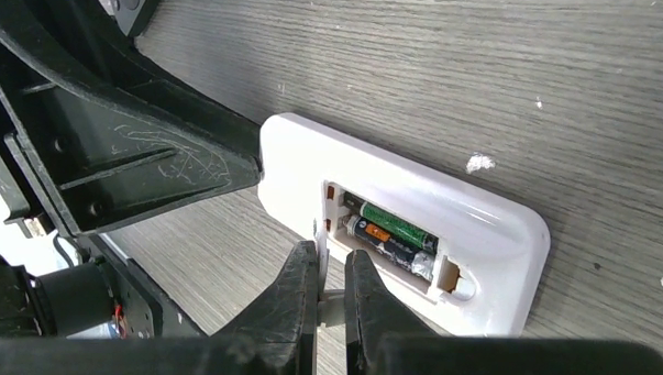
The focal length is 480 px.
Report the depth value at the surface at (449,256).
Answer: about 15 centimeters
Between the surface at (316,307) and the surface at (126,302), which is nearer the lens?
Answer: the surface at (316,307)
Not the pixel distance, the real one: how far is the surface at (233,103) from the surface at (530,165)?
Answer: about 16 centimeters
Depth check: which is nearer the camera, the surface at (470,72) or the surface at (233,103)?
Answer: the surface at (470,72)
